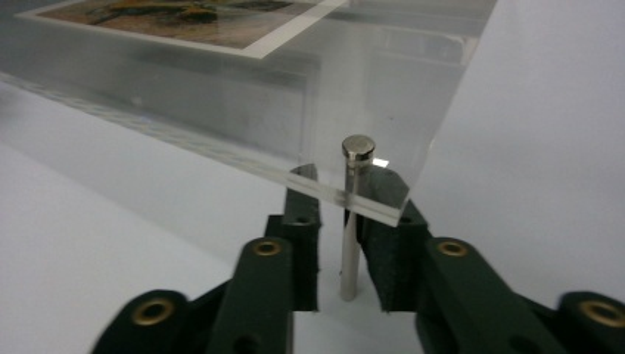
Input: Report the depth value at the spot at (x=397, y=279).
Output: 7.3 cm
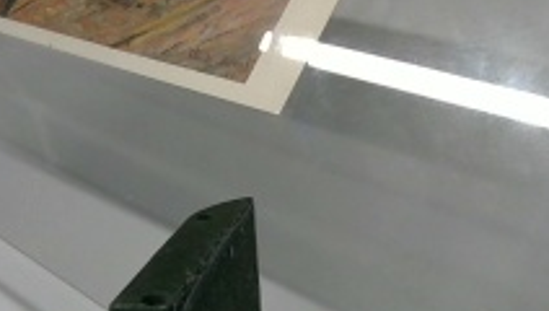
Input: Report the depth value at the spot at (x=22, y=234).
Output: 23.8 cm
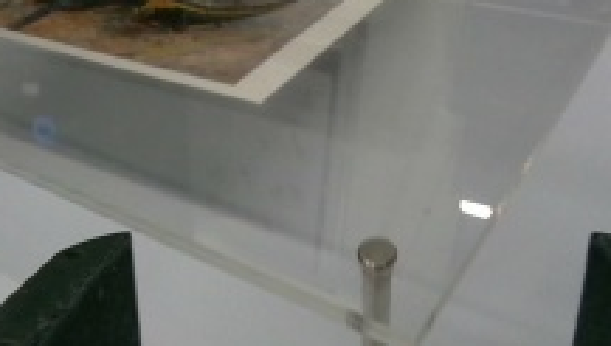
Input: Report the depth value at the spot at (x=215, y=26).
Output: 22.7 cm
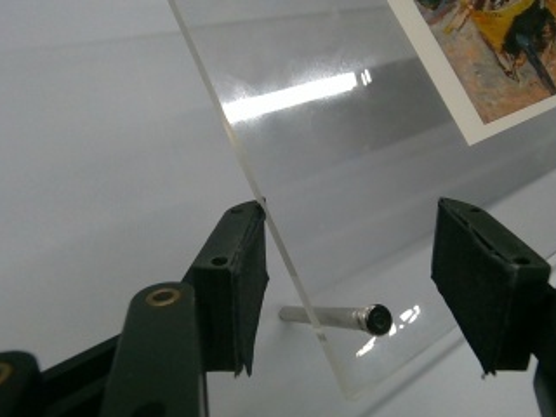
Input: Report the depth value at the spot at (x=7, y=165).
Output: 18.0 cm
